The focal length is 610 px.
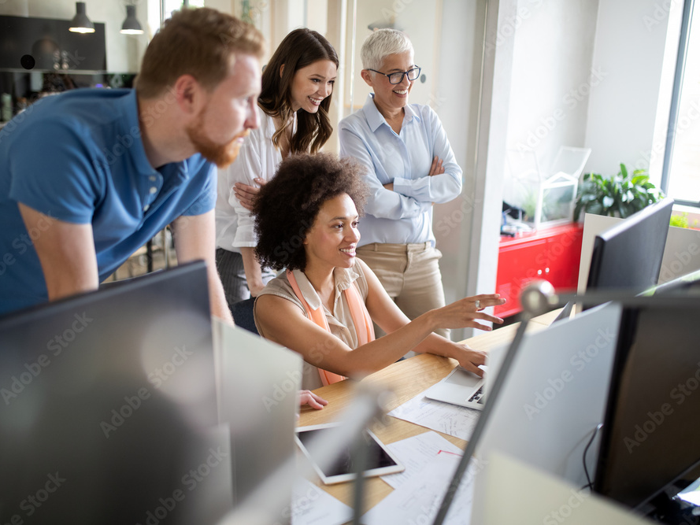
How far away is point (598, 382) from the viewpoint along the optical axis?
1.01 meters

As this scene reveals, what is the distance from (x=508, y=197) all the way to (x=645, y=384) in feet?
11.8

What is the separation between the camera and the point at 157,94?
3.38ft

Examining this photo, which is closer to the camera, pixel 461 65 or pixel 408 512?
pixel 408 512

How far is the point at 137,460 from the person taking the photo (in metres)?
0.68

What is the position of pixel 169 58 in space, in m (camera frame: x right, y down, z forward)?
(-0.29, -0.33, 0.98)

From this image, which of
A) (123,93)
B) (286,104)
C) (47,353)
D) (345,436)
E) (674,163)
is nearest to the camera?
(345,436)

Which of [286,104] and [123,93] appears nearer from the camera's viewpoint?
[123,93]

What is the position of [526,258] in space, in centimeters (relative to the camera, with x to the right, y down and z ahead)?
(116, -3, 405)

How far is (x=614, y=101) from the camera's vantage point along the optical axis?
14.8 ft

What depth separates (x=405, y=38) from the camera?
2382 millimetres

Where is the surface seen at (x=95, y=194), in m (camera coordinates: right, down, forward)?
(-0.45, -0.12, 1.08)

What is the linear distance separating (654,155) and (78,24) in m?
3.85

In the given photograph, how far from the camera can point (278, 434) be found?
745 millimetres

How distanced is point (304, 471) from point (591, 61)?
14.4ft

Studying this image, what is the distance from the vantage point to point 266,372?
701 millimetres

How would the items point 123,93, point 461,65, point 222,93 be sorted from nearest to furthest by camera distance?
point 222,93
point 123,93
point 461,65

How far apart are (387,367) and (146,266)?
1.28m

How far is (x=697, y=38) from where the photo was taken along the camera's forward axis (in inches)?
165

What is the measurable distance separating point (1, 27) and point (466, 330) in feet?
8.85

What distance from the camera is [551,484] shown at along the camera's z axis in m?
0.65

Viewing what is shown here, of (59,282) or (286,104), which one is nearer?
(59,282)

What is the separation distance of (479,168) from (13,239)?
281 centimetres
